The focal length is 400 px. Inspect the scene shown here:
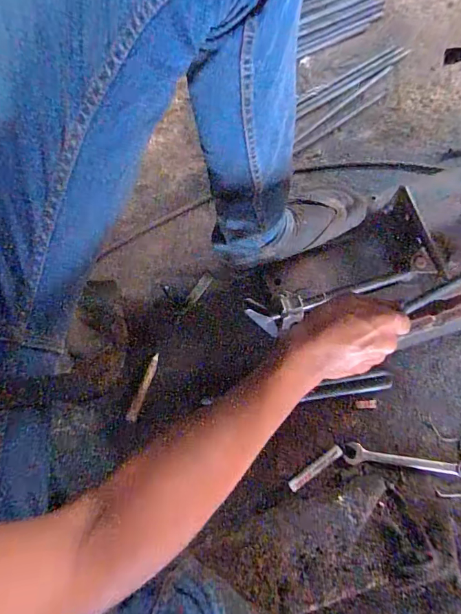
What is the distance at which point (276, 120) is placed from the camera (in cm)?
41.4

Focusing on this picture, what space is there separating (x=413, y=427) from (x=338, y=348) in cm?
37.3

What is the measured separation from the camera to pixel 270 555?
55.3 cm

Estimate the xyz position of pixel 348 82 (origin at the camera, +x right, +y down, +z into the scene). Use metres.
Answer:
(0.253, -0.483, 0.849)

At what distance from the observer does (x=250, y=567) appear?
0.545m

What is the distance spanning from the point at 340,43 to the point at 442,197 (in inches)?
17.51

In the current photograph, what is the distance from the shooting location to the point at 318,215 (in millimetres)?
628

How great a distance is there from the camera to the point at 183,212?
0.790 metres

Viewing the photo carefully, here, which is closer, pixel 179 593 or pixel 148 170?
pixel 179 593

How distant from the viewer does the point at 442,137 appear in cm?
79.5

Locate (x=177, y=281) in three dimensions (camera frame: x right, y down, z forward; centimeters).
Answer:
(-9.8, -4.8, 74.7)

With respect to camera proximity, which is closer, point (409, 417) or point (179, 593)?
point (179, 593)

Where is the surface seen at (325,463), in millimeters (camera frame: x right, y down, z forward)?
(151, 248, 633)

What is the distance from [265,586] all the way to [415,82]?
0.974m

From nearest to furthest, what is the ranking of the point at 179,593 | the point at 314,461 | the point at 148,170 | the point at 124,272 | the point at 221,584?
the point at 179,593 < the point at 221,584 < the point at 314,461 < the point at 124,272 < the point at 148,170

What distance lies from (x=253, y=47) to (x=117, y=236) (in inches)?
20.42

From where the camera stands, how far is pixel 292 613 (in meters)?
0.540

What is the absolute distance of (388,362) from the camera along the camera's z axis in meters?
0.675

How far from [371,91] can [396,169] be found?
202 mm

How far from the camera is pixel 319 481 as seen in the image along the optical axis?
61.8 centimetres

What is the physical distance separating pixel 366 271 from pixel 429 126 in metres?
0.412

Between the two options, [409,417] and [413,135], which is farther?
[413,135]

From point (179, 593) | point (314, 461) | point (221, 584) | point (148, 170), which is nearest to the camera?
point (179, 593)
